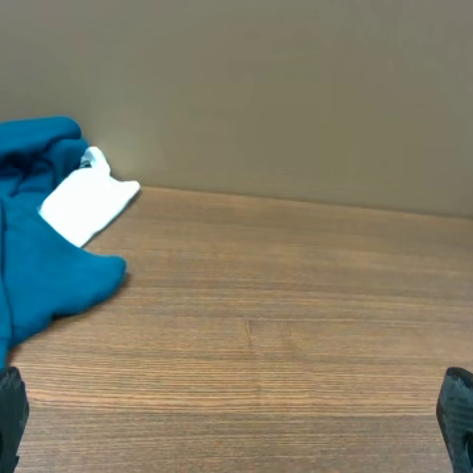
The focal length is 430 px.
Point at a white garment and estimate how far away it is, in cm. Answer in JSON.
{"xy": [87, 201], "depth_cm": 48.8}
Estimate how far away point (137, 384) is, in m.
0.307
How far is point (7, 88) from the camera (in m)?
0.527
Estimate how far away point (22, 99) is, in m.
0.536
